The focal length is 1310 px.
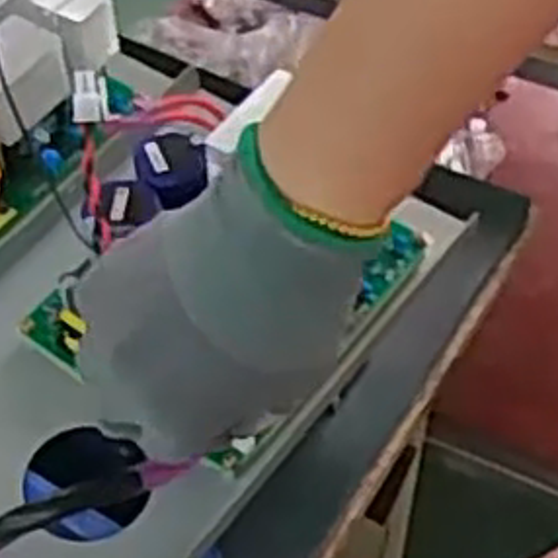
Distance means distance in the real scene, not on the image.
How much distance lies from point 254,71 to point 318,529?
72.6 cm

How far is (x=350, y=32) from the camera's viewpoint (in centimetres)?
42.5

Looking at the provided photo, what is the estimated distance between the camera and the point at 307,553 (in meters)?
0.62

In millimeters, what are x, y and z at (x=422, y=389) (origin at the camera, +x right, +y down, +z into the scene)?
(72, 56, 676)

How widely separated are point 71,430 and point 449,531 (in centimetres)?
87.8

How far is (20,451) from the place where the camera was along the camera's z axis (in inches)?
21.66

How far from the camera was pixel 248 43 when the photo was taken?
1.29 meters

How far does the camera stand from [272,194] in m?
0.43

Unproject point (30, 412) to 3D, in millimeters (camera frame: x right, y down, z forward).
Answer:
(-108, 58, 561)

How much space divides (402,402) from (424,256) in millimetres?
96

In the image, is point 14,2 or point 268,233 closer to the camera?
point 268,233

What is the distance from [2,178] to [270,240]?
22.7 cm

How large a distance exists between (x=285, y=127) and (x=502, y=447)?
70.2cm

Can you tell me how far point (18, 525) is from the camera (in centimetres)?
48.9

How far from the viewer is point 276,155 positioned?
1.434ft

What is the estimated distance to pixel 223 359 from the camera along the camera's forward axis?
450mm

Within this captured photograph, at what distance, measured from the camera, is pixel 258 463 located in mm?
546

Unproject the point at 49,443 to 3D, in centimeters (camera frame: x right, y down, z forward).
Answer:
(-9.7, 7.0, 55.3)

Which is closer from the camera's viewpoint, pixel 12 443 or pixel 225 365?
pixel 225 365

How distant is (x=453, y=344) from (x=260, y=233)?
28.5 cm
